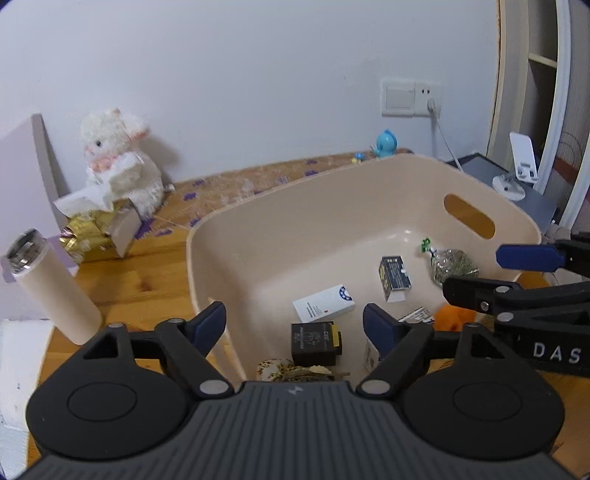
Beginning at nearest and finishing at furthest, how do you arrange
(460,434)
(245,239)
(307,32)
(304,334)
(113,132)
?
(460,434), (304,334), (245,239), (113,132), (307,32)

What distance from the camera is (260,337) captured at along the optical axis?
268 mm

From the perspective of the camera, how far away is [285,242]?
0.982ft

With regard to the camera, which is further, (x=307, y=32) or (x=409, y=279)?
(x=307, y=32)

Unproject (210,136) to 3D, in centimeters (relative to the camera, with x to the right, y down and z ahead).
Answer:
(-18.1, -21.7, 52.8)

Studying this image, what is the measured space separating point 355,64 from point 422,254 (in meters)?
0.42

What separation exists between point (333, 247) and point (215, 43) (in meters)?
0.44

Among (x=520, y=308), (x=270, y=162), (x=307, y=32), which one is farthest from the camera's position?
(x=270, y=162)

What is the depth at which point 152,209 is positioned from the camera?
1.543 ft

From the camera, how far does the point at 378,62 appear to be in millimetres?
484

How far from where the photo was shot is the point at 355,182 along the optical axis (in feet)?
0.99

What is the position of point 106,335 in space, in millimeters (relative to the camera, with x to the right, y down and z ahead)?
(-68, 34, 77)

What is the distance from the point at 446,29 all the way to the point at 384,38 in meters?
0.18

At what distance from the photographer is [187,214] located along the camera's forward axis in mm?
465

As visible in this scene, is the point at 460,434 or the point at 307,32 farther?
the point at 307,32

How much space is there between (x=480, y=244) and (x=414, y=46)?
1.585ft

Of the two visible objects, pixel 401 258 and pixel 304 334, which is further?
pixel 401 258

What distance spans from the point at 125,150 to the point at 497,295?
543 mm

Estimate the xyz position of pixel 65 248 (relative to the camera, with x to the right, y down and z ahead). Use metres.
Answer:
(-0.409, 0.015, 0.359)

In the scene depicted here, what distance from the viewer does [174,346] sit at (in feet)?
0.25

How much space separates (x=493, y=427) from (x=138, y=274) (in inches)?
16.62

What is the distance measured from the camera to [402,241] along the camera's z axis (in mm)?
354

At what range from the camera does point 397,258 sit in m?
0.30
